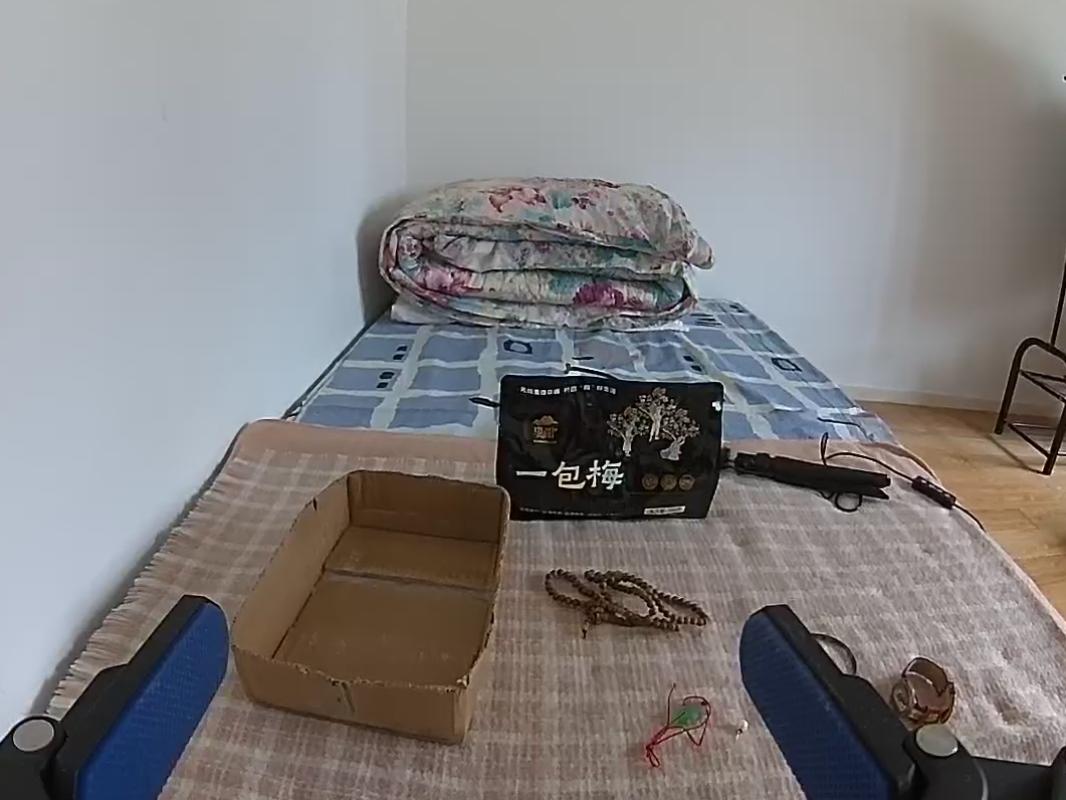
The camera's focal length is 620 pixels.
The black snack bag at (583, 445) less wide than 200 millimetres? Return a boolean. True
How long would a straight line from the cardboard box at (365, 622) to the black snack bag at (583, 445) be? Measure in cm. 28.1
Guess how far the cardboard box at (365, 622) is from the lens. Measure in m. 0.487
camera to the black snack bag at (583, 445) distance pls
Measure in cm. 62.5
